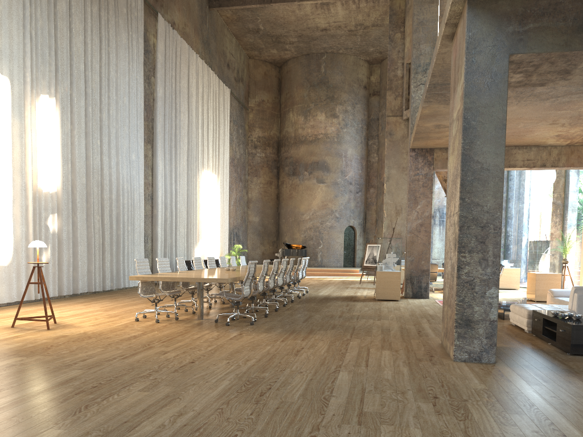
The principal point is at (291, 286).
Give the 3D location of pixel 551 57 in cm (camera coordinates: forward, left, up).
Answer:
(527, -274, 241)

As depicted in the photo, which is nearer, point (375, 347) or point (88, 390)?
point (88, 390)

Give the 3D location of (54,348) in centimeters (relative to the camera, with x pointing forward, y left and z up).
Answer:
(588, 278, -73)

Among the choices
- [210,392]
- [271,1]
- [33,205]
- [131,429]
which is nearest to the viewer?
[131,429]

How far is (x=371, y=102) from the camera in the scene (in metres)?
27.8

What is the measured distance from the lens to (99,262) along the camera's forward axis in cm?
1294

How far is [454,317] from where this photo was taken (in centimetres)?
549

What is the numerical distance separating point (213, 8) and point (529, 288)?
16841 mm

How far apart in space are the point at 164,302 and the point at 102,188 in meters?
4.02

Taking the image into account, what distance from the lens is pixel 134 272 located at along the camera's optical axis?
14.8 metres

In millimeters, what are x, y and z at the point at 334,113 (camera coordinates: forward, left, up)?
(26366, -2265, 9101)

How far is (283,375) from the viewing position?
476 cm

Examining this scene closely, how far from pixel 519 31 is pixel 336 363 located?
12.9 ft

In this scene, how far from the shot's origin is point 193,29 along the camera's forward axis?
1926 cm

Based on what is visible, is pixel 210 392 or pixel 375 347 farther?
pixel 375 347

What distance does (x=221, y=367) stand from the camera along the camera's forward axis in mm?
5037

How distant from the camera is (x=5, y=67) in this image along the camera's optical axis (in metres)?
9.55

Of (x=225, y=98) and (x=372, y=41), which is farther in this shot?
(x=372, y=41)

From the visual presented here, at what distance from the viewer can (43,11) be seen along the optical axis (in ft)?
34.7

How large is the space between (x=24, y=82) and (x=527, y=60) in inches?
371

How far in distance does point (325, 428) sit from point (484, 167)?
348cm

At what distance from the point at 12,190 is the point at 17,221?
0.61 meters

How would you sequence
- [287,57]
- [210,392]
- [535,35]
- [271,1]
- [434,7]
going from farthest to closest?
[287,57] → [271,1] → [434,7] → [535,35] → [210,392]
